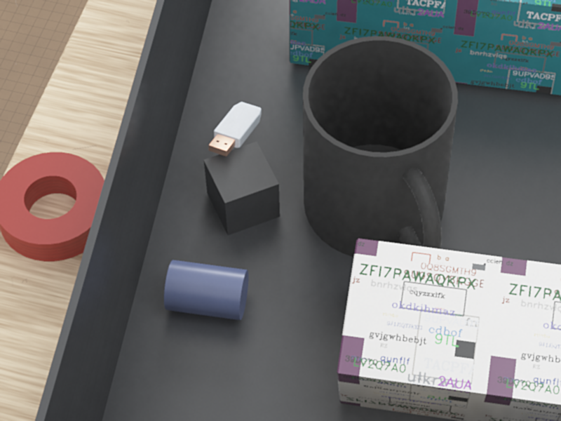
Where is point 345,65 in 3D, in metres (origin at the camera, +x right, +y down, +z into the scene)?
(0.038, -0.084, 0.862)

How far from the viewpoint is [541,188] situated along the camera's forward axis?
916mm

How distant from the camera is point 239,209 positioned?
88.3 cm

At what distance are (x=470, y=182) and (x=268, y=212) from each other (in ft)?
0.418

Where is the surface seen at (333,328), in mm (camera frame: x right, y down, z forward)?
(31, 68, 862)

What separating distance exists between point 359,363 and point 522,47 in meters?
0.261

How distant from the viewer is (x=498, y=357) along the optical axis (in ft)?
2.517

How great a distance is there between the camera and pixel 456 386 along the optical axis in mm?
763

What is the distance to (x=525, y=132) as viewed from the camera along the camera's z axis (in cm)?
94.0

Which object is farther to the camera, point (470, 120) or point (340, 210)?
point (470, 120)

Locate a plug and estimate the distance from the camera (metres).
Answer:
[235, 128], 0.897 metres

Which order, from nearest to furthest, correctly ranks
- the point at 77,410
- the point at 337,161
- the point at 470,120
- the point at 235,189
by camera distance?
the point at 77,410
the point at 337,161
the point at 235,189
the point at 470,120

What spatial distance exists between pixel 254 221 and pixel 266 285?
4.3 cm

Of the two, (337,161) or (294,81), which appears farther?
(294,81)

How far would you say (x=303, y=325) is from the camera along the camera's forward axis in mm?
864

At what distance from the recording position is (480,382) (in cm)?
76.3

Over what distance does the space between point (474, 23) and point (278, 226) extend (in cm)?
17.4

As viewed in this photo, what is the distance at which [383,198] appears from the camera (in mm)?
836
